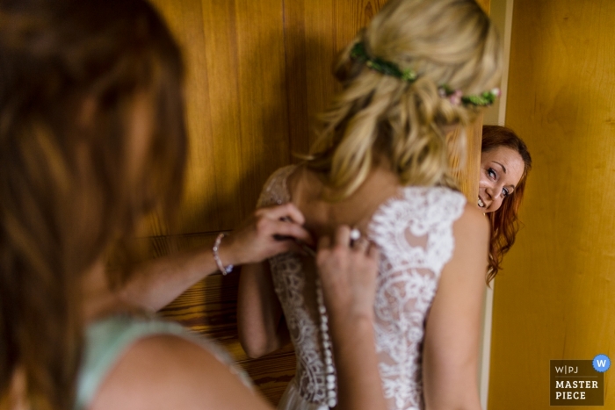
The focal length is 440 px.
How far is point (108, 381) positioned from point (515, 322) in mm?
2090

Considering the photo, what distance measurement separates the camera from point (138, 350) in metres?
0.43

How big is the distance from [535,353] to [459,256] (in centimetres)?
160

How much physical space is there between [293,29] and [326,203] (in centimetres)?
45

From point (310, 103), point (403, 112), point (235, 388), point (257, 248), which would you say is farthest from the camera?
point (310, 103)

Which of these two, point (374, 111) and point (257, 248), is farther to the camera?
point (257, 248)

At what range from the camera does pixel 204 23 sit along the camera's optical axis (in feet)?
3.10

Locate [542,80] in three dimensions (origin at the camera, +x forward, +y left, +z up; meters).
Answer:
(1.75, -0.93, 0.49)

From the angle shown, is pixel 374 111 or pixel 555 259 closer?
pixel 374 111

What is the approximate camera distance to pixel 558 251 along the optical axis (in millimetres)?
1826

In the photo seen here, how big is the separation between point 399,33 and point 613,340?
5.23ft

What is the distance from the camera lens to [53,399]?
413 mm

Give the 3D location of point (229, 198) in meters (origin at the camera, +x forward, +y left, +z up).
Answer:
(1.06, 0.19, 0.01)

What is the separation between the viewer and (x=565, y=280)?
1.81 meters

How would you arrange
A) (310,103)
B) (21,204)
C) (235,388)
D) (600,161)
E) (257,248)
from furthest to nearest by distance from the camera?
(600,161) → (310,103) → (257,248) → (235,388) → (21,204)

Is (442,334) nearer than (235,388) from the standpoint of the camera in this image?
No

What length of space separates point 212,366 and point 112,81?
302 mm

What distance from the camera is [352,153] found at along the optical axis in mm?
713

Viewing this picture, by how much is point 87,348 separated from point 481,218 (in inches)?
24.3

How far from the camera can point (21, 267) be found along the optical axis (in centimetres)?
41

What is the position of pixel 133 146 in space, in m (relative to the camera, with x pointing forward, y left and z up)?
(0.43, 0.17, 0.06)

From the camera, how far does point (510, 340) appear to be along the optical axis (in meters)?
2.15

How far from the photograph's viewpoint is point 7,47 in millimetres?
383
